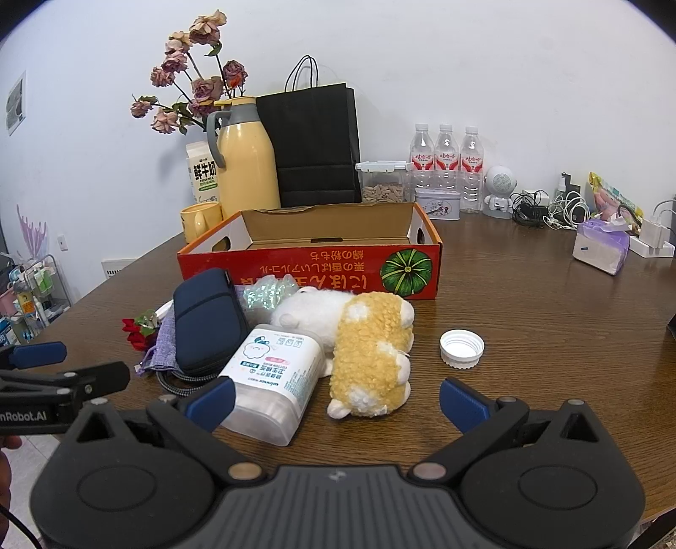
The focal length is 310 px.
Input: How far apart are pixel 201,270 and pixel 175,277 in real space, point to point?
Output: 158 mm.
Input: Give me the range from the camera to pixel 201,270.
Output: 373 mm.
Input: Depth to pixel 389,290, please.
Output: 365 mm.
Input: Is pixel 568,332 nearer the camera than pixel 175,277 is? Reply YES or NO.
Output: YES.
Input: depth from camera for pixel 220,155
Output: 562 mm.
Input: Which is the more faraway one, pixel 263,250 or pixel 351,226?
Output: Pixel 351,226.
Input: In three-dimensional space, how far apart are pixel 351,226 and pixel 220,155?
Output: 313 mm.
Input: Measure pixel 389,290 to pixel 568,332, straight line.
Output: 220 mm.
